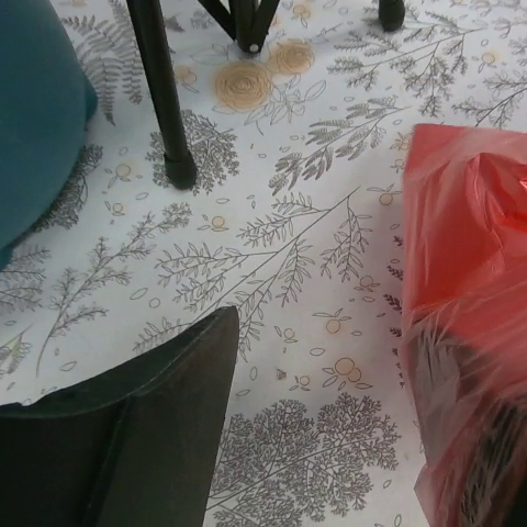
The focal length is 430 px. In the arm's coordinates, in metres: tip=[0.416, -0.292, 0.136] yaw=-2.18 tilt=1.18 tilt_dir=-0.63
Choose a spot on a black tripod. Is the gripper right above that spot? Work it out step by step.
Black tripod: pixel (247, 21)
Spot straight below the gripper: (314, 352)
Offset right in the image: about -0.046 m
Offset up in the image: about 0.200 m
Image right, in the arm's axes = (cos(yaw), sin(yaw)) = (cos(-2.18), sin(-2.18)) = (-0.572, -0.820)
Image up, in the arm's axes = (-sin(yaw), cos(yaw)) = (0.820, -0.572)
Move = offset right * image right + offset up * image up = -0.046 * (-0.572, -0.820) + 0.200 * (0.820, -0.572) = (0.190, -0.077) m
Target = tip + move = (0.416, -0.292) + (0.190, -0.077) = (0.606, -0.369) m
Length of the move = sqrt(0.190^2 + (-0.077)^2) = 0.205 m
Lined up (within 0.02 m)? 0.205 >= 0.02, so no
